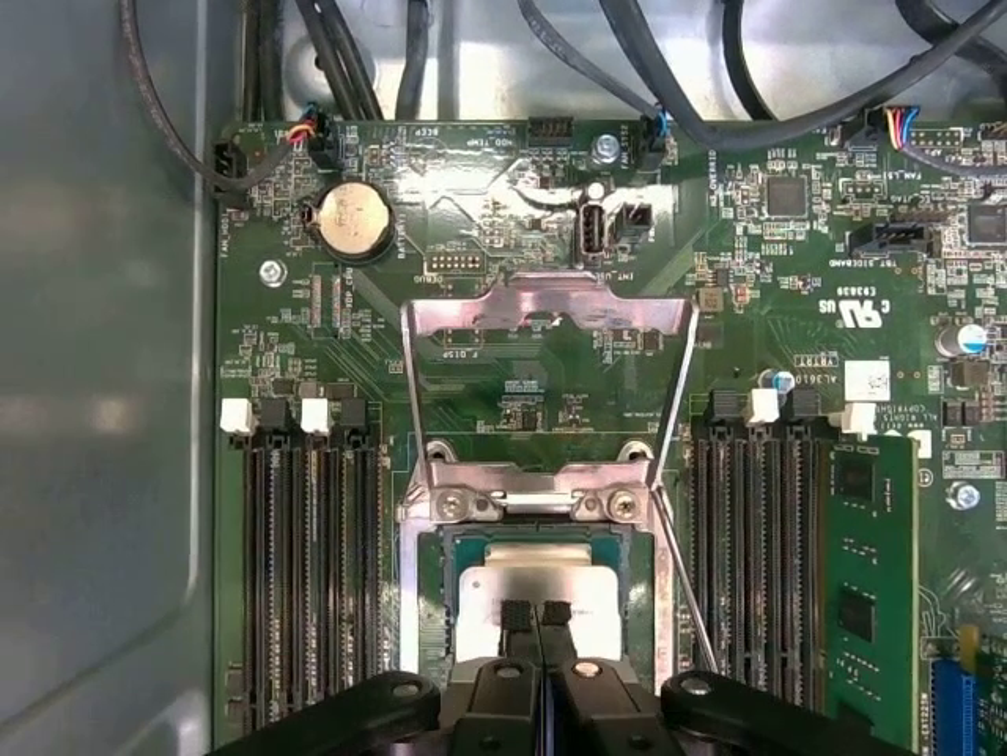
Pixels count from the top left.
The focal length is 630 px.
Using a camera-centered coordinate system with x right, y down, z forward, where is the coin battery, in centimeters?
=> (-4.0, -4.6, 17.0)
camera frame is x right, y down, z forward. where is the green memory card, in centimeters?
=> (9.1, 4.8, 15.0)
